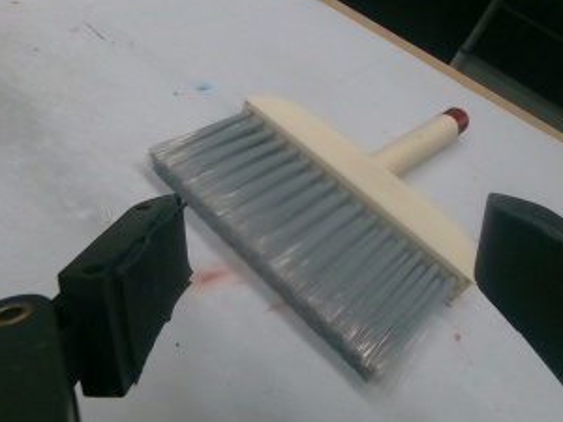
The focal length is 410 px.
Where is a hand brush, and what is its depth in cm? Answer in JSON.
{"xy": [325, 207], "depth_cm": 20.5}
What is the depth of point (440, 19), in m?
1.604
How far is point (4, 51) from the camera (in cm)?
23.2
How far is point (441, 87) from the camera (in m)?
0.411
